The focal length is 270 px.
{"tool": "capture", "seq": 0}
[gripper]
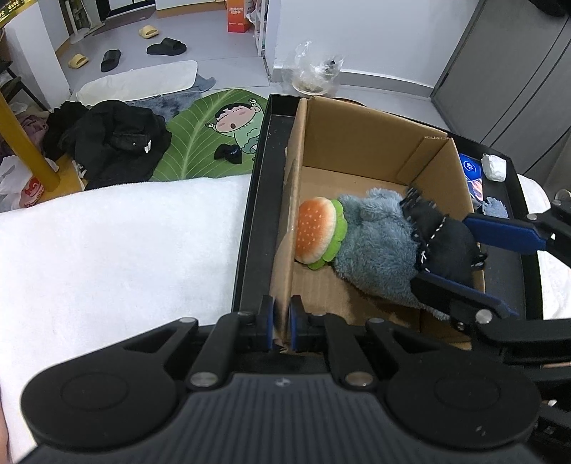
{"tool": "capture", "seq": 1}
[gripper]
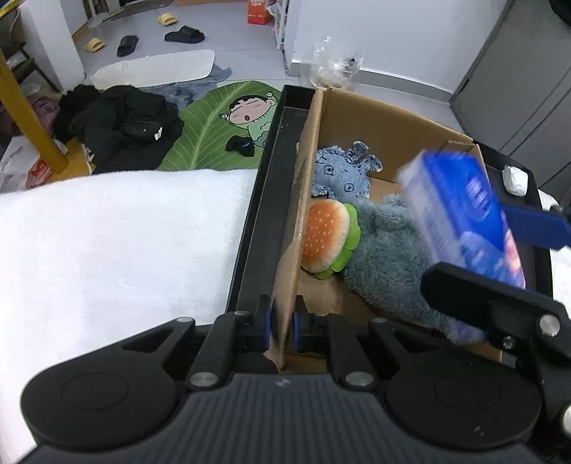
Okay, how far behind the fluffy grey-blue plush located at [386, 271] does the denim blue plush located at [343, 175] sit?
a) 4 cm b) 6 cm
b
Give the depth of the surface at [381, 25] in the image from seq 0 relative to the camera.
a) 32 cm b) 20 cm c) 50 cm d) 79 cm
d
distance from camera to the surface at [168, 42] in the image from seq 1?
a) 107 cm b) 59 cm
a
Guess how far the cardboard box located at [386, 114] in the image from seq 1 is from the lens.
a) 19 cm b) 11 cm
a
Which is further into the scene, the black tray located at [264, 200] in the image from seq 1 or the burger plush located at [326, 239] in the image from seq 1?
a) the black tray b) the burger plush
a
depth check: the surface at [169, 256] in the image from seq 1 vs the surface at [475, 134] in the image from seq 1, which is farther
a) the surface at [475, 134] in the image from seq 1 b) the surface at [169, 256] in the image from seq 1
a
